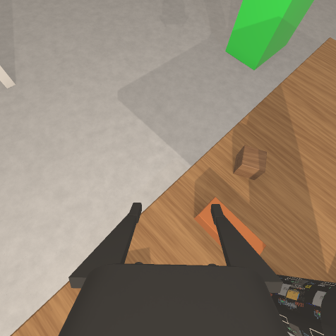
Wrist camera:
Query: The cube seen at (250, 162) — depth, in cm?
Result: approximately 30.7 cm
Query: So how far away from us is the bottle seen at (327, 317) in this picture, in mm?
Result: approximately 152 mm
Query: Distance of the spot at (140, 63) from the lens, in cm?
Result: approximately 143.4 cm
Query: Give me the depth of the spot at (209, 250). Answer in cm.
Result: approximately 28.6 cm
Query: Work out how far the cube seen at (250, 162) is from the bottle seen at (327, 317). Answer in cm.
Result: approximately 20.1 cm
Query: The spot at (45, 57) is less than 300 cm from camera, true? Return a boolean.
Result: true
